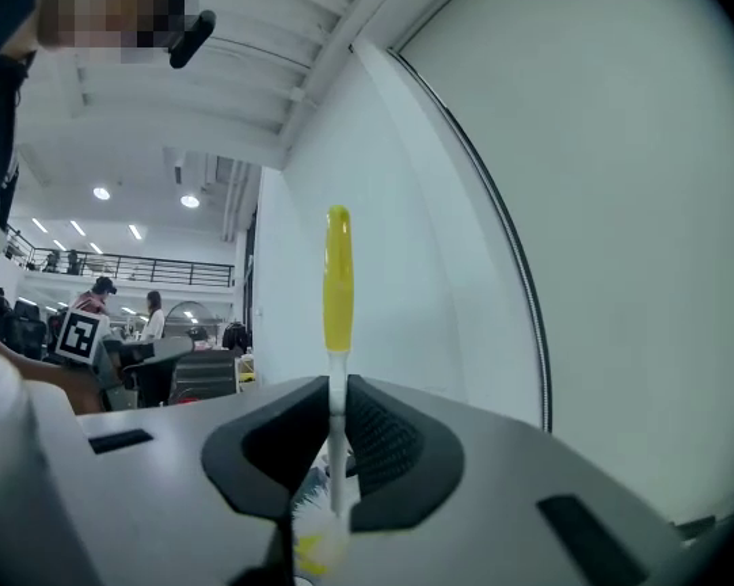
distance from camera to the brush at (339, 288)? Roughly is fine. 0.1 m
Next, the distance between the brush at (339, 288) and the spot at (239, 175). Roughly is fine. 4.9 m
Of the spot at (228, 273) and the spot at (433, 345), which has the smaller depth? The spot at (433, 345)
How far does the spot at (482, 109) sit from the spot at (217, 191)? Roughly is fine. 5.7 m
